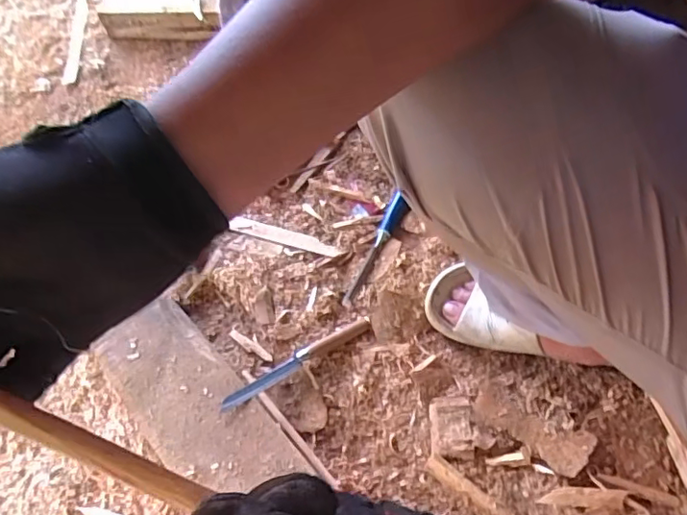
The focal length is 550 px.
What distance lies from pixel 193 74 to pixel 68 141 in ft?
0.207

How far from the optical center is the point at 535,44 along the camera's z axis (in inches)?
13.31

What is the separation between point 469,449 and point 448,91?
455mm

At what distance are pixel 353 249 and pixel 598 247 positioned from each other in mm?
463

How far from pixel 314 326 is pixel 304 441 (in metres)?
0.148

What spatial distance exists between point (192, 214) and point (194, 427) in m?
0.475

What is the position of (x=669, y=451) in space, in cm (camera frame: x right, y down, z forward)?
(38.2, 22.8, 61.6)

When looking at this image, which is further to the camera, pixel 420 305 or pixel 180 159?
pixel 420 305

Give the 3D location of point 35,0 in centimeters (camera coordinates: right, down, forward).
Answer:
(-66.5, -55.9, 127.5)

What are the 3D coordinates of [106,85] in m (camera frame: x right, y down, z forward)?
(-0.441, -0.322, 1.087)

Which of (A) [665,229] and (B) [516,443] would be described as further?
(B) [516,443]

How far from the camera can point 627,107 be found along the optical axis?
1.171 ft

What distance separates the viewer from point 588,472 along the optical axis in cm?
61.8

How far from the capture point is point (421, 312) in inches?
29.76

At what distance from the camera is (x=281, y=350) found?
74.7 centimetres

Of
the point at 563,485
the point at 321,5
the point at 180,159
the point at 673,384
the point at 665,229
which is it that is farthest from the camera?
the point at 563,485

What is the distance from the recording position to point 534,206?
1.195 feet

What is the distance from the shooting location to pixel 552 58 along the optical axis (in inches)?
13.56

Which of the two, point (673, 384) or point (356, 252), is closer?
point (673, 384)

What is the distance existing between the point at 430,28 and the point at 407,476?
51.8cm

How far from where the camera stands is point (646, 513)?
0.597 metres

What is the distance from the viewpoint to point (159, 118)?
0.848ft

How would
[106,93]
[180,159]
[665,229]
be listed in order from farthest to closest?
[106,93] → [665,229] → [180,159]
